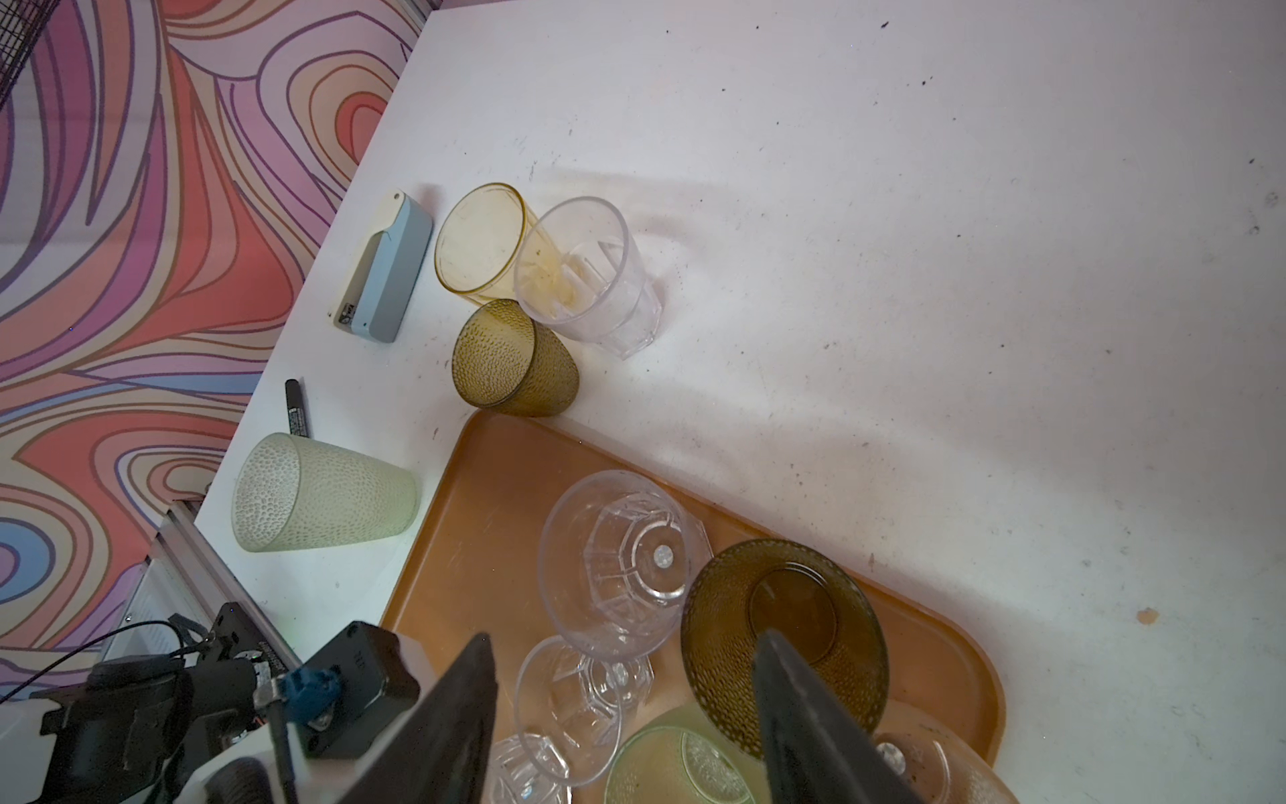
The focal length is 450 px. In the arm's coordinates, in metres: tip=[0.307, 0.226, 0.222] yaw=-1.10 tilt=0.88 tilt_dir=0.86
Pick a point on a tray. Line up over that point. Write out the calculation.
Tray: at (466, 584)
Going straight down, the gripper lands at: (723, 609)
Offset right in the picture ≈ -0.223 m
Offset up in the picture ≈ 0.005 m
Picture right, in the arm's axes = (cos(yaw), sin(yaw)) = (cos(-1.10), sin(-1.10)) = (0.454, -0.891)
Picture up, in the arm's axes = (-sin(yaw), cos(yaw)) = (0.891, 0.454)
Move = offset right × picture right + offset up × picture up = -0.223 × (0.454, -0.891) + 0.005 × (0.891, 0.454) = (-0.097, 0.201) m
Goal = tip + move = (0.307, 0.226) + (-0.097, 0.201) = (0.210, 0.427) m
Distance to move = √((-0.097)² + 0.201²) = 0.223 m
Lined up before the move (within 0.02 m)? 0.223 ≥ 0.02, so no
